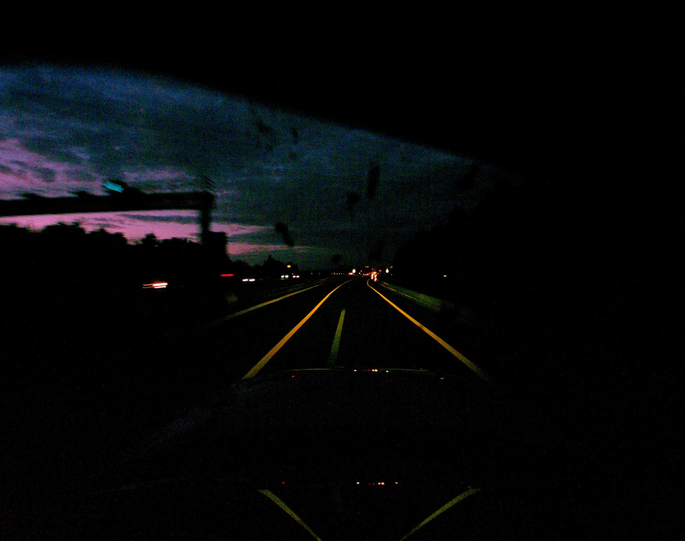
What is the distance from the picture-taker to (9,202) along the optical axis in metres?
17.2

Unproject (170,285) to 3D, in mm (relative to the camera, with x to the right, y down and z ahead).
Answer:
(-22222, 2108, 32207)

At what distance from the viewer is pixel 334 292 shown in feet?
65.1

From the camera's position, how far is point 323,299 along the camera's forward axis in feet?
47.6

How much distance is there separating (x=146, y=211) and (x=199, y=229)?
14.8 feet

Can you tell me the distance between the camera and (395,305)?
11571 mm

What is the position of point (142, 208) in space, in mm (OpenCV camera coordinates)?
(-13611, -3954, 17040)

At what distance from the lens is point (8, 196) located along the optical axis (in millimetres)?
18129

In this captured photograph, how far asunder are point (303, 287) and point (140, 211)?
1349 centimetres

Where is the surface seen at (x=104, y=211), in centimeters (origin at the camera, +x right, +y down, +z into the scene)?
(-1636, -381, 1727)

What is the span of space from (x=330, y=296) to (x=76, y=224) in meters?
60.2

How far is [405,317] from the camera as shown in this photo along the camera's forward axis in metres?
8.64

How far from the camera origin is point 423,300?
437 inches

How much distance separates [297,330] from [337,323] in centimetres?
138

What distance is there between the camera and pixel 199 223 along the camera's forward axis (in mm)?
16788

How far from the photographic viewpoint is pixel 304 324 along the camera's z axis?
7419mm

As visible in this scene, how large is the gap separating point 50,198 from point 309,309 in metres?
21.8
